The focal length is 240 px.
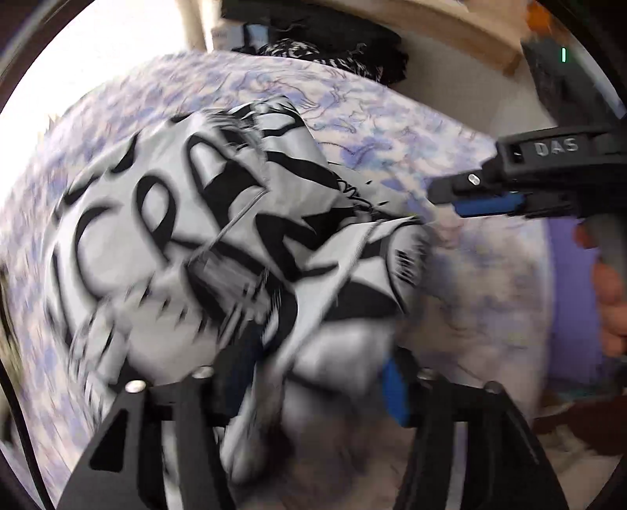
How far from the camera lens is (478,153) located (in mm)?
308

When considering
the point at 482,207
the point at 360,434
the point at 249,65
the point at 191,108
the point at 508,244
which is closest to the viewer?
the point at 482,207

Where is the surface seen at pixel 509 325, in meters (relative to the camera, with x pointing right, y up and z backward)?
(0.200, -0.060, -0.178)

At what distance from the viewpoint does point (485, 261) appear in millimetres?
217

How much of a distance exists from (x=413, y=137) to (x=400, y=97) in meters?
0.144

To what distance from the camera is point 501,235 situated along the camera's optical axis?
0.227 meters

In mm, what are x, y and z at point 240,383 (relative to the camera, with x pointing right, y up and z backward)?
(-28, -46, -83)

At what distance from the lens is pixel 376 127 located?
0.319m

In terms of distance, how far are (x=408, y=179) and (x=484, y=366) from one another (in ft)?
0.752

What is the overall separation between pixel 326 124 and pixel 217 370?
349 mm

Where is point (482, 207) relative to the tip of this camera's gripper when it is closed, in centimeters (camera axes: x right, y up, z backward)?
(10.8, 7.2, 0.8)

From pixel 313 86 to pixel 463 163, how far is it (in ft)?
0.964

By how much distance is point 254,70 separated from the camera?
14.64 inches

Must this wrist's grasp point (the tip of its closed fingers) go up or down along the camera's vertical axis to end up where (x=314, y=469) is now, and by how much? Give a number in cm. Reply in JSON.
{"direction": "down", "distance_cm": 12.4}

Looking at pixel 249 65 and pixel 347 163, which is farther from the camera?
pixel 249 65

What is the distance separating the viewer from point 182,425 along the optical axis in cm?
5.1

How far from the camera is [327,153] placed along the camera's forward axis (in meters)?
0.288

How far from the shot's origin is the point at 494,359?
0.556 ft

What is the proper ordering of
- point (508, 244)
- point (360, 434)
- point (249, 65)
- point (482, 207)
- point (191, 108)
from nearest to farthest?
point (482, 207) → point (360, 434) → point (508, 244) → point (191, 108) → point (249, 65)

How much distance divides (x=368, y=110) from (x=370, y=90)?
0.085 meters

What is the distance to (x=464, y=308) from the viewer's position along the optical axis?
20.1cm

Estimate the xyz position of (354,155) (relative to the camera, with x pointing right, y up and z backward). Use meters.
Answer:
(0.055, 0.144, -0.288)

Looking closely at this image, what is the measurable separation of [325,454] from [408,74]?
114.3 centimetres

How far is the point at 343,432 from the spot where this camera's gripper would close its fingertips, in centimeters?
9.9

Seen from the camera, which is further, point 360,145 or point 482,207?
point 360,145

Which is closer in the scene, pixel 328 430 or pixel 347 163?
pixel 328 430

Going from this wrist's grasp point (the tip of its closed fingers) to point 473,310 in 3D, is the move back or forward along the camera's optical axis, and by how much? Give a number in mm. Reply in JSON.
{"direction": "forward", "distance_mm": 67}
